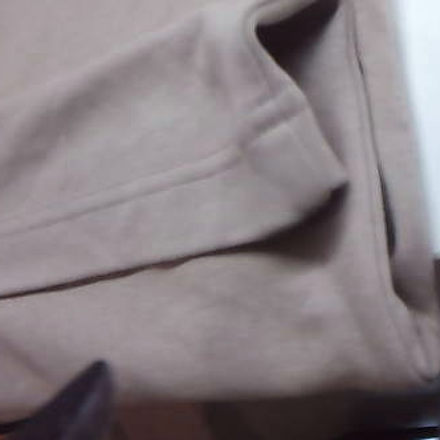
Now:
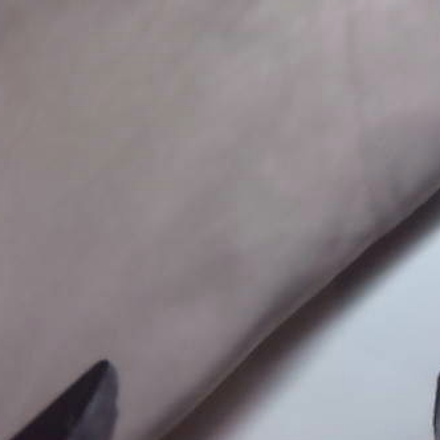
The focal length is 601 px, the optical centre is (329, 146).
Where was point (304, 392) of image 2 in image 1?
out of view
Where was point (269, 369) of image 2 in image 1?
out of view
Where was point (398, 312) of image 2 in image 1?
out of view
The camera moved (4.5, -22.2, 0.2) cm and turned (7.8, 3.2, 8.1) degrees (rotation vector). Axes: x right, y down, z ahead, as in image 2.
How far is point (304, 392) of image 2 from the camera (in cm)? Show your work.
Same point in image 1: out of view, so can't triangulate
Depth ≈ 15.9 cm
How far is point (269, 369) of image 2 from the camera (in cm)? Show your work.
Same point in image 1: out of view, so can't triangulate
Depth ≈ 16.5 cm
